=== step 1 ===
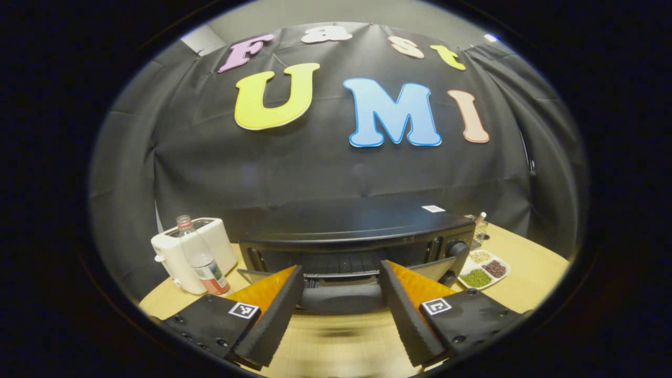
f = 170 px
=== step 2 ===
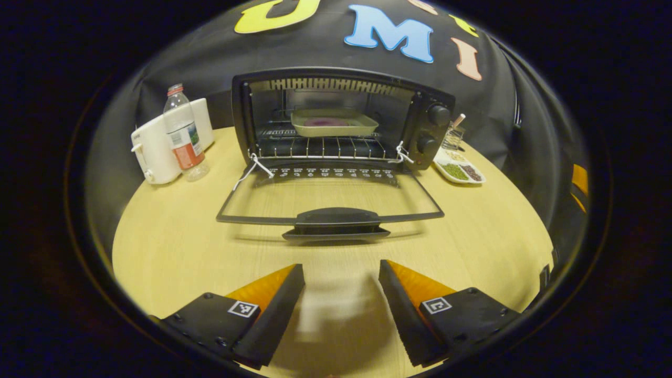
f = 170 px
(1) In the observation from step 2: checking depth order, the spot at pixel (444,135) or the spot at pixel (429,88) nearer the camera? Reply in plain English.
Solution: Should be the spot at pixel (429,88).
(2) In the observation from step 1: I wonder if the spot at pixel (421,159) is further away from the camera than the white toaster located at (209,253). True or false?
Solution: True.
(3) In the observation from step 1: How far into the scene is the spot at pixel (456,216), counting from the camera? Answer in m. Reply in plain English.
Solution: The depth is 0.219 meters.
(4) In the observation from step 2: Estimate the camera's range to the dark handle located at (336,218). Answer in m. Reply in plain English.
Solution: Approximately 0.172 meters.
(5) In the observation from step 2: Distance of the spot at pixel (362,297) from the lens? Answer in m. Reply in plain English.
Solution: 0.144 meters from the camera.
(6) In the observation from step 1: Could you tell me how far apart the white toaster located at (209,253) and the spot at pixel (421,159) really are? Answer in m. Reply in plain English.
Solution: About 0.695 meters, straight-line.
